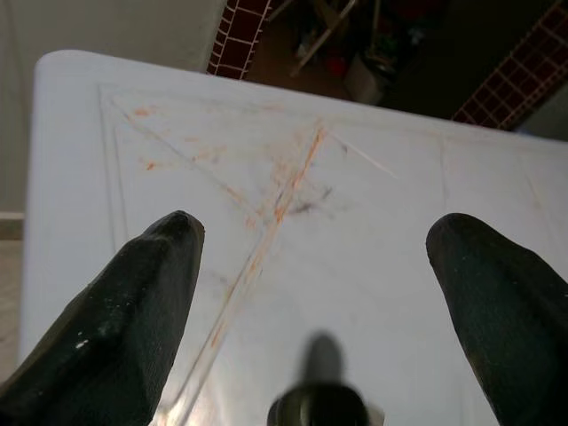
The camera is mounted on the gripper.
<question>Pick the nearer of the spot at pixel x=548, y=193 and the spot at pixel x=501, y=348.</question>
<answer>the spot at pixel x=501, y=348</answer>
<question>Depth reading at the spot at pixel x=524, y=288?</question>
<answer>0.066 m</answer>
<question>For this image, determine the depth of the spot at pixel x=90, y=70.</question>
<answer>0.196 m</answer>
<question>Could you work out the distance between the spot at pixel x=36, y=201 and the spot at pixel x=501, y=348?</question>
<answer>0.155 m</answer>
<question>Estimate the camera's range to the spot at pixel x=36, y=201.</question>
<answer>0.135 m</answer>
